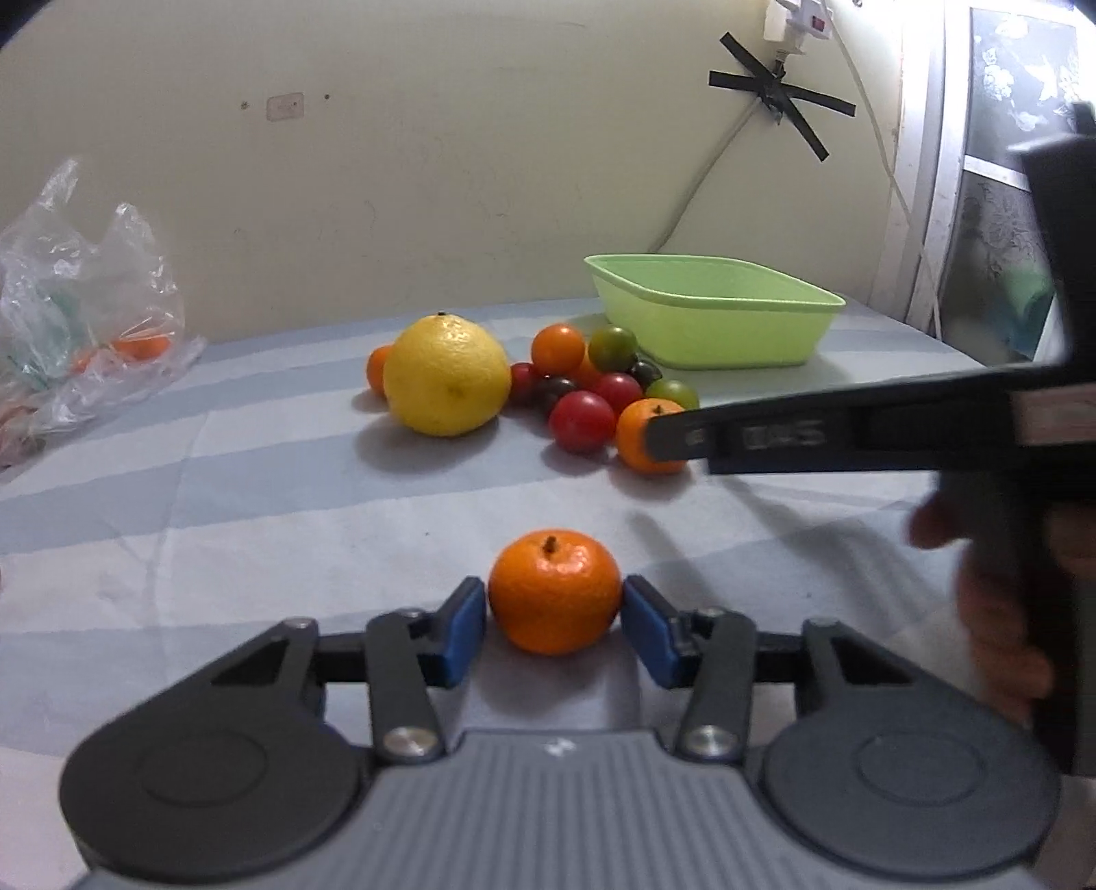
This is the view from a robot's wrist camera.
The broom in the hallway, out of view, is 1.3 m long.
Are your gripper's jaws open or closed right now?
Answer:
Partly open, around a fruit
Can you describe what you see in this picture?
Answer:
A gripper is around a small orange citrus fruit on a striped tabletop, with a large yellow fruit, a cluster of small colourful round produce, a green container and a plastic bag behind it, and a hand holding a dark device on the right.
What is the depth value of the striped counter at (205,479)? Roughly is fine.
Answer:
22 cm
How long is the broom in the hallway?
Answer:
1.3 m
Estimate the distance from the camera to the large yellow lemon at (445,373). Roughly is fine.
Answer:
23 cm
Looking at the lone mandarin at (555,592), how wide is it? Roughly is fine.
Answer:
4 cm
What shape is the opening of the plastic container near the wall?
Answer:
Rectangular with rounded corners
